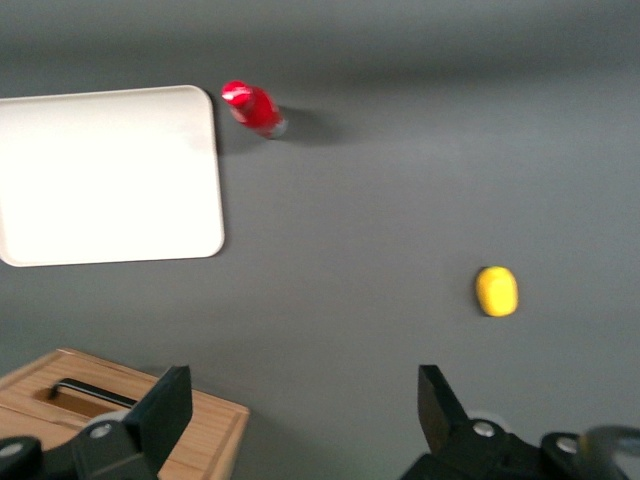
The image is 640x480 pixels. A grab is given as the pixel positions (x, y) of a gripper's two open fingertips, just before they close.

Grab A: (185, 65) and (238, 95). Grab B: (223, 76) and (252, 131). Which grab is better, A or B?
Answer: B

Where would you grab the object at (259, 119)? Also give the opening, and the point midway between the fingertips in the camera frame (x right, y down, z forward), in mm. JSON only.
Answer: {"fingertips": [[219, 119], [269, 86]], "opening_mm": 69, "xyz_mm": [-92, -159, 443]}

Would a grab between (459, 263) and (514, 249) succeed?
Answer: No

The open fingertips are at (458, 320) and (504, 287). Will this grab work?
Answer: No

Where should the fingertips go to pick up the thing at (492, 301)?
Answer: [[465, 295], [521, 281]]

